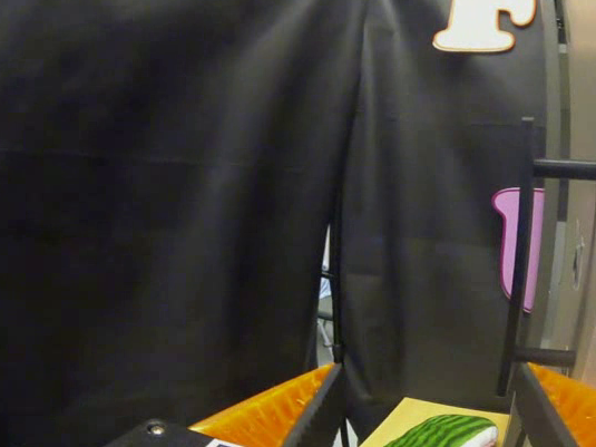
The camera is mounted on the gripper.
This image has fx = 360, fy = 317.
### closer one? the spot at (275,15) / the spot at (152,85)
The spot at (152,85)

### Estimate how far from the lens the spot at (208,437) is. Measure in inches.
Around 3.3 in

### please estimate depth for the spot at (225,399)
Measure in inches.
Around 20.9 in

### What's the depth of the spot at (482,173) in this frame (inches)?
Around 24.6 in

### how far away is the spot at (290,96) from the camera in this shot
Measure in inches.
Around 23.5 in

